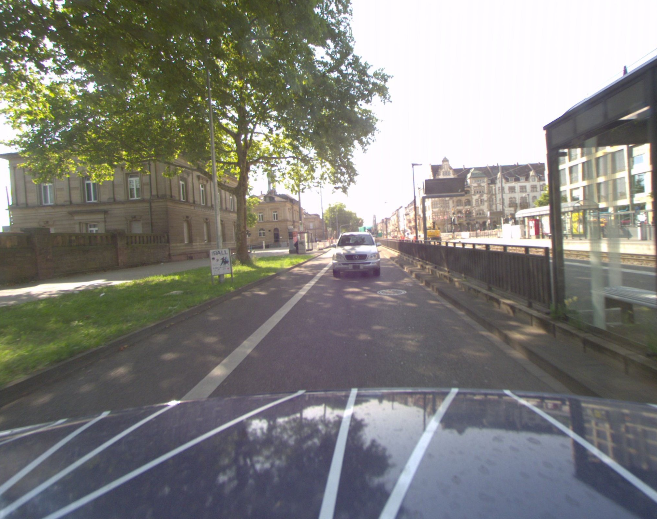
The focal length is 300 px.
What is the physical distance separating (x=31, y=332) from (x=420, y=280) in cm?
934

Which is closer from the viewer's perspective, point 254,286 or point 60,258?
point 254,286

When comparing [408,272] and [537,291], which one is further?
[408,272]

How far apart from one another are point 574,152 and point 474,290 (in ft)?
13.3

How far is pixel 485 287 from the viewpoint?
19.5ft

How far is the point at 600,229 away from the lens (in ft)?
9.24

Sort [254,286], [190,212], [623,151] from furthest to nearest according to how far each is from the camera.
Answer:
[190,212], [254,286], [623,151]

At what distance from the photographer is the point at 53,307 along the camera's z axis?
360 inches

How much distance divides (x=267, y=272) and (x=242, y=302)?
6.62 m

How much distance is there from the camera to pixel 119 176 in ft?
84.3

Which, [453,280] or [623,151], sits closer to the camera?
[623,151]

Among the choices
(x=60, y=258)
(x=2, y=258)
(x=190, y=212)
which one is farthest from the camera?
(x=190, y=212)

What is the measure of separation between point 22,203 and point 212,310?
30.1 meters

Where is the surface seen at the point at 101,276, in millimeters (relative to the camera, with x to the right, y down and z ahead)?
(-12357, 850, 17703)

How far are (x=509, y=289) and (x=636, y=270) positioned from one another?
8.29 metres

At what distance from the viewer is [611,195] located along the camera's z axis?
136 inches

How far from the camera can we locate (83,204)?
2617 centimetres

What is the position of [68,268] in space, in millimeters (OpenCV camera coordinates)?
(-13737, 418, 17271)

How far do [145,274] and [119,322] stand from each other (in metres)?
12.5

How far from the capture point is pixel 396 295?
8388 millimetres

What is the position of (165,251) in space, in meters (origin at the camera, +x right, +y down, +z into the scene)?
(-12.88, -0.70, 25.15)

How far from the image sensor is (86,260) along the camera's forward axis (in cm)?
1828

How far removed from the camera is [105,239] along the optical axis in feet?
65.2
